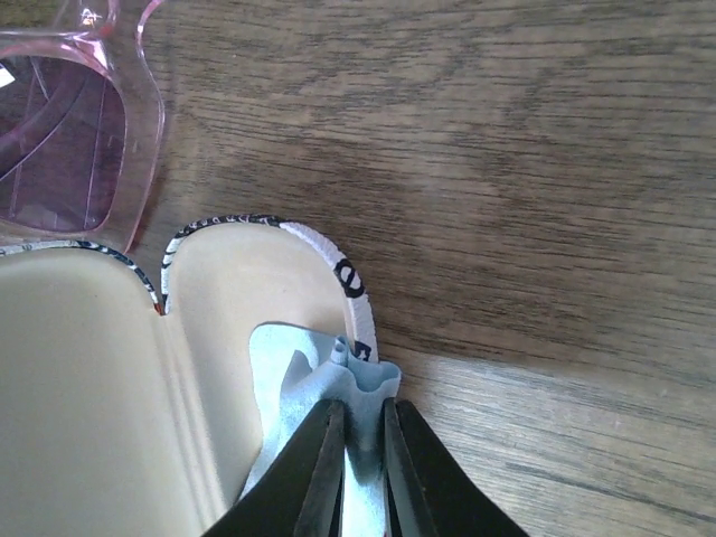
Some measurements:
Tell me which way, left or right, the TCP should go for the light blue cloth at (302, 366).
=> left
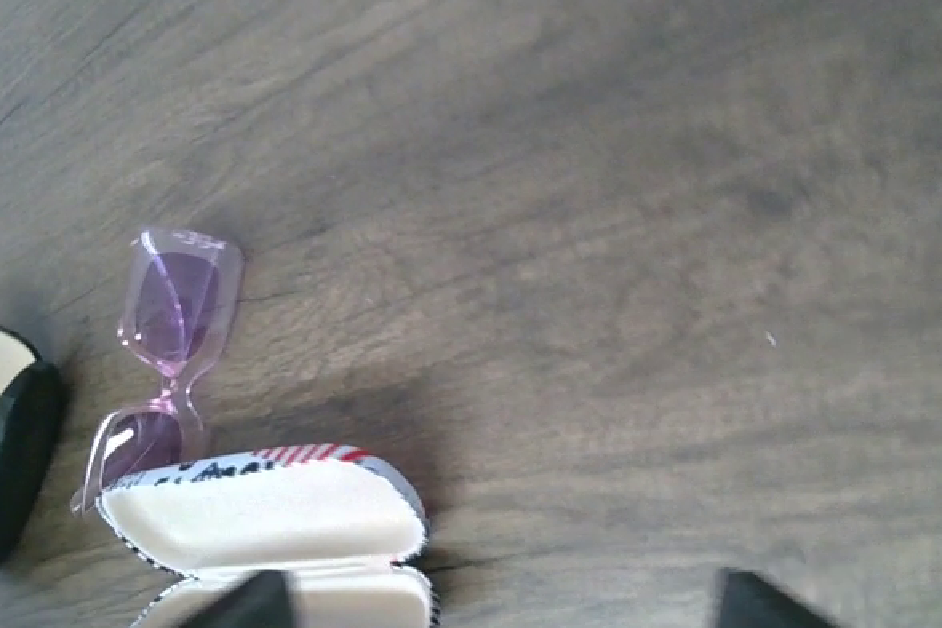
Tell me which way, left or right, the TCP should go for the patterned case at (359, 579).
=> left
